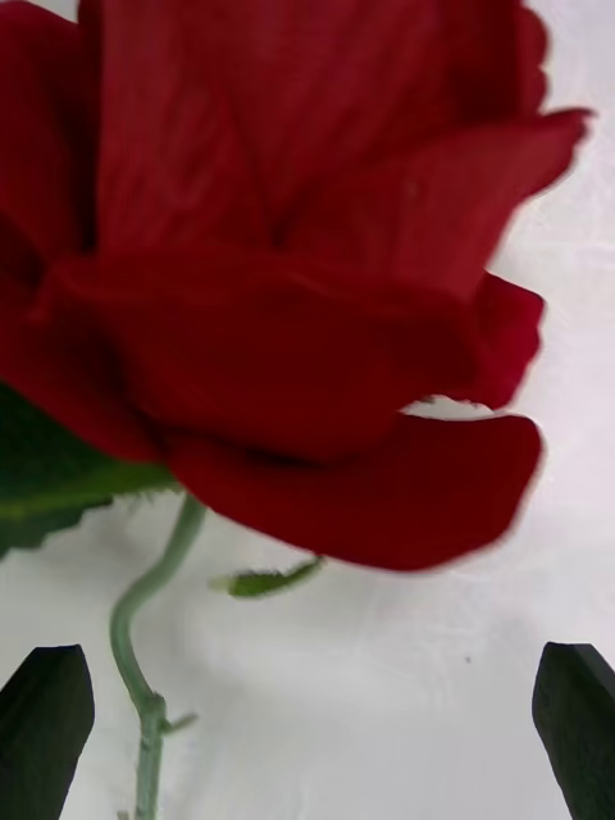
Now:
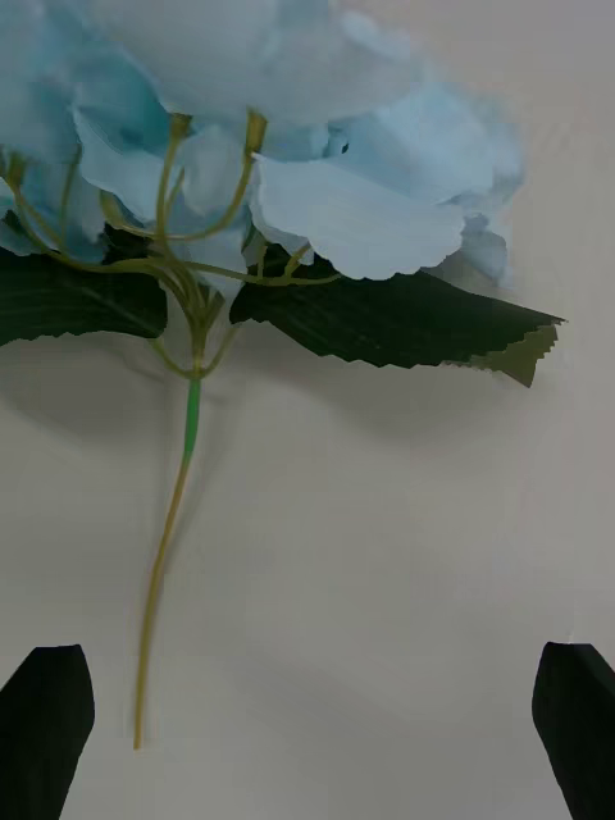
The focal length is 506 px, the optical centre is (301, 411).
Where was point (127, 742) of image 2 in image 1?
out of view
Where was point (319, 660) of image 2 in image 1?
out of view
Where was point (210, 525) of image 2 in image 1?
out of view
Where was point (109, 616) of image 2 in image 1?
out of view
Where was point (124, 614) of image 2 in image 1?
out of view
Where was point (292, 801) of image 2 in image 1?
out of view
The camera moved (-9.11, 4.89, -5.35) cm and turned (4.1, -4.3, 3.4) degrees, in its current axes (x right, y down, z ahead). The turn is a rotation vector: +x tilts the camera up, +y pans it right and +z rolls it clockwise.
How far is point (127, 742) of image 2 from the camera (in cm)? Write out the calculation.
Same point in image 1: out of view, so can't triangulate
Estimated depth ≈ 22.7 cm
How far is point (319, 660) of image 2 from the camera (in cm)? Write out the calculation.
Same point in image 1: out of view, so can't triangulate
Estimated depth ≈ 21.2 cm
